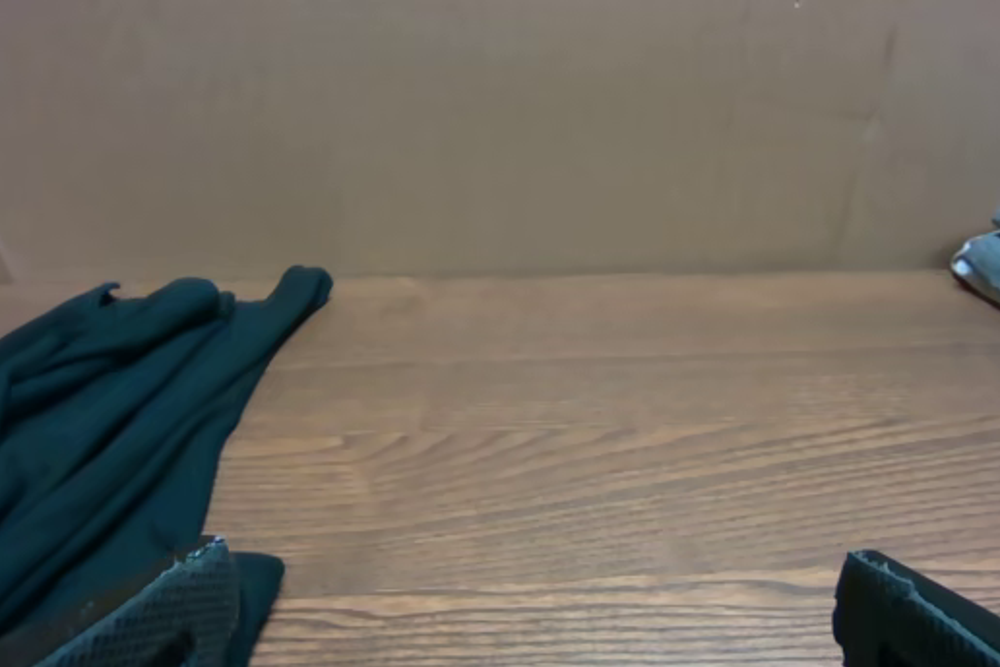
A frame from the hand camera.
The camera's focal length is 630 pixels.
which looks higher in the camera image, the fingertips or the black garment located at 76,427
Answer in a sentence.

The black garment located at 76,427 is higher in the camera image.

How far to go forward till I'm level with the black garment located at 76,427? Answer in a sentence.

For the fingertips to be even with the black garment located at 76,427, the arm must advance 247 mm.

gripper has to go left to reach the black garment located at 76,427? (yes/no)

yes

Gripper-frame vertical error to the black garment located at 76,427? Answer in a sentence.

For the arm to point straight at the black garment located at 76,427, its up/down shift in the tool frame is 136 mm down.

